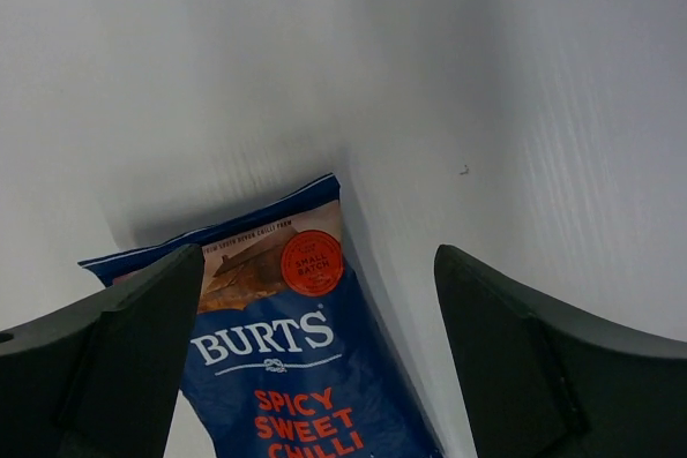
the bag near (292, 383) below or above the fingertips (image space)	below
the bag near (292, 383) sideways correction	1.3 centimeters left
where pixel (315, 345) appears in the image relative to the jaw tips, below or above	below
